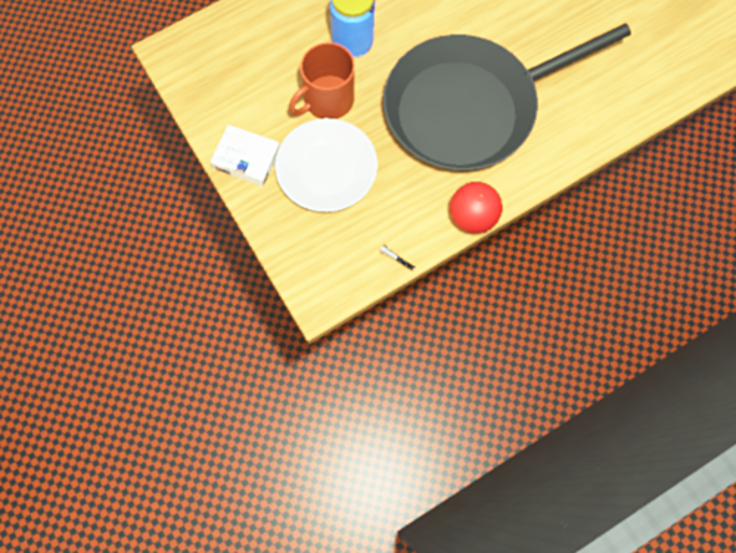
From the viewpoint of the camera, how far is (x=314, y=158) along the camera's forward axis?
1171mm

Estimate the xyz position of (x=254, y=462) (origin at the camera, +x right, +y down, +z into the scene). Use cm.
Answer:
(-26.6, 43.3, 174.4)

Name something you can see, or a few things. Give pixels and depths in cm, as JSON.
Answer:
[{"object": "pan", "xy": [471, 98], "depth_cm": 120.6}, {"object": "plate", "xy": [326, 164], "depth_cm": 116.8}, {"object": "jar", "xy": [353, 15], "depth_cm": 111.4}, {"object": "box", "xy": [245, 155], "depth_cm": 114.3}]

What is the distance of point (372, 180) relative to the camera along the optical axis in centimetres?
114.0

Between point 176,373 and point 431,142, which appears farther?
point 176,373

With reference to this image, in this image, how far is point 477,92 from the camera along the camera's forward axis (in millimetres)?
1209

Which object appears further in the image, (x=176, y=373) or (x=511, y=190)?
(x=176, y=373)

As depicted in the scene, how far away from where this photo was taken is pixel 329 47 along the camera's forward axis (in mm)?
1134

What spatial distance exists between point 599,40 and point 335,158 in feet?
1.476

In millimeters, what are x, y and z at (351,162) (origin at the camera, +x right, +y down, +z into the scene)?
(-26, -180, 1170)

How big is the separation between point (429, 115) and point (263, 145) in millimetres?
273

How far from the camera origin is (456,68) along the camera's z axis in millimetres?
1221

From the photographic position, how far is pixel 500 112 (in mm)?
1200

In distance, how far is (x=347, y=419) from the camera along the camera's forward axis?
1776 mm

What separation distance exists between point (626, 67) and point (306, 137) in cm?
53.8

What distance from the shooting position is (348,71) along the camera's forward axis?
116.9 cm

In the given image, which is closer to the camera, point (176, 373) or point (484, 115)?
point (484, 115)

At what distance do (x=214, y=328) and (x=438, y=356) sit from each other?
554 millimetres
